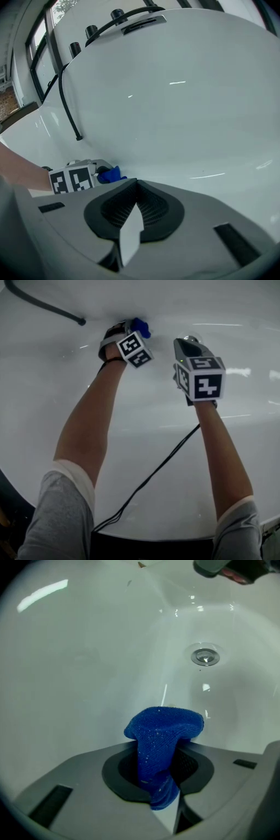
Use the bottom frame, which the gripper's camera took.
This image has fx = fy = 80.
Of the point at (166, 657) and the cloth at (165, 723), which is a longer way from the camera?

point at (166, 657)

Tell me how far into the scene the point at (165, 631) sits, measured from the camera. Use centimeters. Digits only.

20.5

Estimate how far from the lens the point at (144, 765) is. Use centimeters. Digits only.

6.0

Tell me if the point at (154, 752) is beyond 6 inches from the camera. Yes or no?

No

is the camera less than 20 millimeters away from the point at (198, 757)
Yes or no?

No

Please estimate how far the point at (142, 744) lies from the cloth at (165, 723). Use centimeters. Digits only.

2.7

